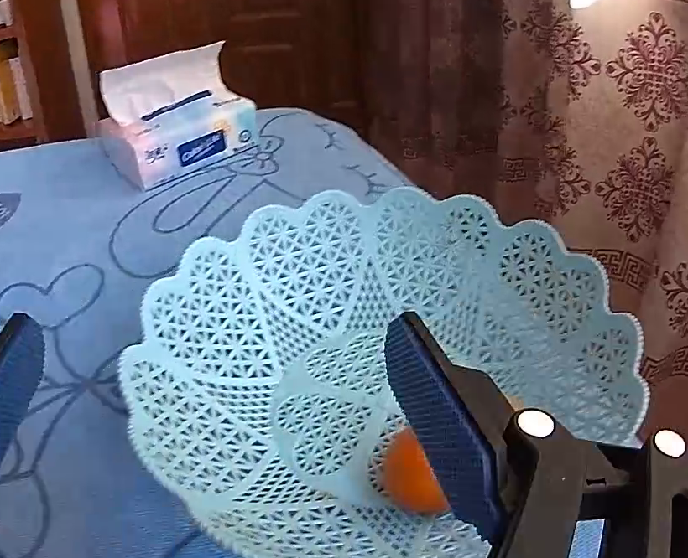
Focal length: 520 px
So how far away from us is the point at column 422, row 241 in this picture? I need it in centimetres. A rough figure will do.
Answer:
The depth is 29cm.
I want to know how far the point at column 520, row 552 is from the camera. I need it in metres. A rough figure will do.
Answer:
It's roughly 0.06m from the lens.
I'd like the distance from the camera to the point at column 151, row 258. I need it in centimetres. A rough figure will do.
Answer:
Around 33cm.
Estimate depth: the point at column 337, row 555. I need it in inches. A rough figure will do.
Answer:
6in or so.
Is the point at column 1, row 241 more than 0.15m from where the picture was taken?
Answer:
Yes
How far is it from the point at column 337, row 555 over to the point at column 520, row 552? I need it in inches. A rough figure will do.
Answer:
5in
